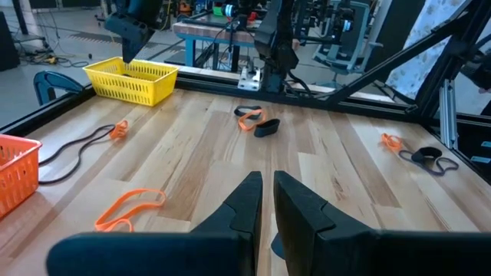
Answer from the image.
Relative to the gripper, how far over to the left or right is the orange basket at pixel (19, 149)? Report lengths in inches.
Around 10 inches left.

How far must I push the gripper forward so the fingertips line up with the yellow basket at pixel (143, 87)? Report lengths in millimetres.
The yellow basket at pixel (143, 87): 366 millimetres.

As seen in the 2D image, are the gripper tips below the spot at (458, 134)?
Yes.

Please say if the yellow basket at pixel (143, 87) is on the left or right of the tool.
It's left for the yellow basket at pixel (143, 87).

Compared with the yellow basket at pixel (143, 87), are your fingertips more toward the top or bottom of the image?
The fingertips are nearer the bottom of the image than the yellow basket at pixel (143, 87).

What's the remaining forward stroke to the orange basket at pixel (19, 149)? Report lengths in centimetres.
Approx. 14 centimetres.

